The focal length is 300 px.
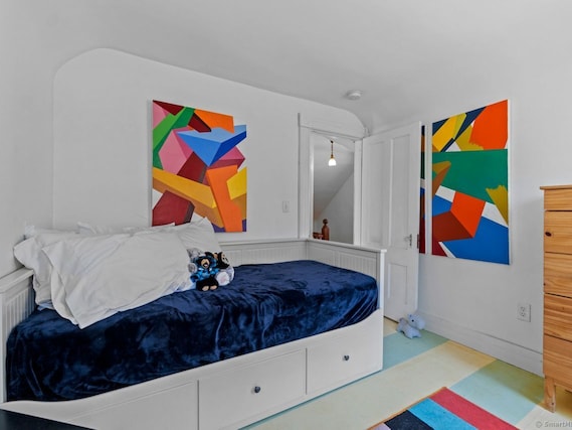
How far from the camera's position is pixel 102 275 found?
1.42 m

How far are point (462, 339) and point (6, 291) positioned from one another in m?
2.92

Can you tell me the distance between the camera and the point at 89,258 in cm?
145

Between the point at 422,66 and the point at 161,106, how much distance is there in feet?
6.54

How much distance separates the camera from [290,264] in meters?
2.58

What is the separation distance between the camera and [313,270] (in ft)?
7.55

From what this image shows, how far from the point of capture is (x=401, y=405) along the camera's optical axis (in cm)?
167

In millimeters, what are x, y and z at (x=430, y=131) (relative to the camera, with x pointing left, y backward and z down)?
(-1341, -2699, -770)

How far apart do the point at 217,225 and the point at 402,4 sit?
1.94 m

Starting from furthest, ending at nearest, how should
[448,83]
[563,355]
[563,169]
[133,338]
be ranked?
[448,83] → [563,169] → [563,355] → [133,338]

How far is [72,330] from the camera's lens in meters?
1.23

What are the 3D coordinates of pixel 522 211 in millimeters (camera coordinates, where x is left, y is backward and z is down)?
(-1700, -2071, -21)

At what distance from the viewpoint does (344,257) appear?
2.39 meters

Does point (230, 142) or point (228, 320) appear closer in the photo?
point (228, 320)

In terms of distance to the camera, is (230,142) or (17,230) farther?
(230,142)

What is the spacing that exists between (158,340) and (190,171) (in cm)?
140

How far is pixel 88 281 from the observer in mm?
1385

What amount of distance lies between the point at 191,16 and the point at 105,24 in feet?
1.82

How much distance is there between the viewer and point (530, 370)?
6.56 feet

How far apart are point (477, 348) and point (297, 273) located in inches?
62.6

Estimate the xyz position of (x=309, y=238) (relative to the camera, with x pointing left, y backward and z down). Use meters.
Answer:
(-0.24, -2.99, 0.23)

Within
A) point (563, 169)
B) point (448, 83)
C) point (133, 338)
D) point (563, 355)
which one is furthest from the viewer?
point (448, 83)

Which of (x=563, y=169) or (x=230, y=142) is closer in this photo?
(x=563, y=169)
